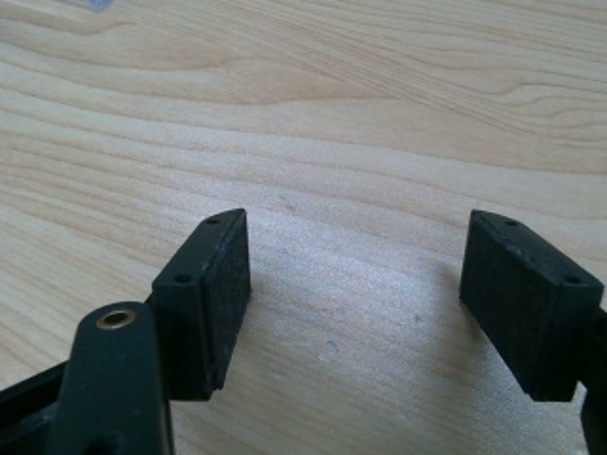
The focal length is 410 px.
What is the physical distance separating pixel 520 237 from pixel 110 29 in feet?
0.535

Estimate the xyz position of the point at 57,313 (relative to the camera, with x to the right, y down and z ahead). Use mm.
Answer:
(-62, 22, 105)

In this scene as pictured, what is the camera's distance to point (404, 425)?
0.090m

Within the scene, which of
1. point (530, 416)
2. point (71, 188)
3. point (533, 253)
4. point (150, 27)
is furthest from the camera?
point (150, 27)

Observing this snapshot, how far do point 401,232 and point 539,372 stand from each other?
0.055 metres

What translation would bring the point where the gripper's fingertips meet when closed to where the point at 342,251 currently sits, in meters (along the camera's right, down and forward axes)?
(-0.003, 0.003, 0.001)

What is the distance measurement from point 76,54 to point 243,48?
6.2 cm

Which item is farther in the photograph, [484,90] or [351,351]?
[484,90]

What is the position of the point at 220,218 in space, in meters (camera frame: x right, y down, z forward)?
(-0.017, -0.002, 0.088)

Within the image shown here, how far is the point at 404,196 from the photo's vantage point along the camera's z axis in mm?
119

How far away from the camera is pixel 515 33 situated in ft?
0.506

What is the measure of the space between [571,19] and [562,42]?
0.016 m

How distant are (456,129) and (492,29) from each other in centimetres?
5.7

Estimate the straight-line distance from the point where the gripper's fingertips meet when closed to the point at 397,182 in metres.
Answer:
0.025

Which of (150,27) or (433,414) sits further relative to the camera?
(150,27)

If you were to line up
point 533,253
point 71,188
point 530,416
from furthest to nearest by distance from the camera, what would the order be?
point 71,188 > point 530,416 > point 533,253

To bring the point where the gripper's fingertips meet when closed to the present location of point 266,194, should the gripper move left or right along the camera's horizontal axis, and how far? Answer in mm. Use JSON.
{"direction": "left", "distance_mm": 24}

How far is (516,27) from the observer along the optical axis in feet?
0.511

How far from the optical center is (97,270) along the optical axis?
110 mm

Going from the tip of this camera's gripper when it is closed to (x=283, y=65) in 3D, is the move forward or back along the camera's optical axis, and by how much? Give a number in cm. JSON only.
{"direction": "forward", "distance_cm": 3.8}

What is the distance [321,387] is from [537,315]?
5.1 cm

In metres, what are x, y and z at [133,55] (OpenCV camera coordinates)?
(-0.062, -0.063, 0.152)

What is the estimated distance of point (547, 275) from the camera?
6.2cm

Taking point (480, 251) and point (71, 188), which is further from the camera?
point (71, 188)

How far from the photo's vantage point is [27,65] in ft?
0.495

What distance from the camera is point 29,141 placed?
0.133 metres

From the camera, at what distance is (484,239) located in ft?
0.261
